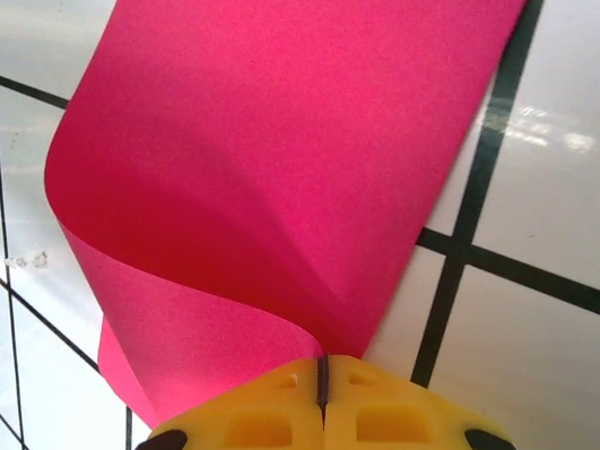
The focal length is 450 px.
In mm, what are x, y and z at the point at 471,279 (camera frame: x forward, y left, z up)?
(80, -31, -10)

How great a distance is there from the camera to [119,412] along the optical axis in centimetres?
17.7

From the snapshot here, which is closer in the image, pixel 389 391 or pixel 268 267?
pixel 389 391

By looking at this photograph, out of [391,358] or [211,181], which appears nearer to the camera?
[391,358]

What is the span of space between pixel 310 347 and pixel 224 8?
0.081m

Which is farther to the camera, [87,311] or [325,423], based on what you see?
[87,311]

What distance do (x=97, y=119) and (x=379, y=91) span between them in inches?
3.72

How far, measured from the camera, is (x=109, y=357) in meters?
0.169

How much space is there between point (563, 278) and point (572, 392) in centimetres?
2.0

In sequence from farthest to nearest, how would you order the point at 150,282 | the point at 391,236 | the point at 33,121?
the point at 33,121
the point at 150,282
the point at 391,236

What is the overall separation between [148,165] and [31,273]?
0.371ft

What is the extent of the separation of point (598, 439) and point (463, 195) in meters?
0.046

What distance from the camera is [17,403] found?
0.250m

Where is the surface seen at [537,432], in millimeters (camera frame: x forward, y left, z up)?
(79, -43, -37)

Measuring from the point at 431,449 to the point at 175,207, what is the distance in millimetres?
92

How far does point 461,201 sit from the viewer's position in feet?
0.258

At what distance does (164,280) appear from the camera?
0.134 m

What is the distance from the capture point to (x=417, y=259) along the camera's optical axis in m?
0.086

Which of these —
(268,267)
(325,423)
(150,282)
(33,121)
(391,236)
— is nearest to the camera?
(325,423)

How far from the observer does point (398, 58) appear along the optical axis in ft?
0.262

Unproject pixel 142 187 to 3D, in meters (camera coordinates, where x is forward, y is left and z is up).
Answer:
(0.132, 0.046, 0.011)

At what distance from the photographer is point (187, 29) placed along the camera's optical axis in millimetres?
110

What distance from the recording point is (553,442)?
7.8cm
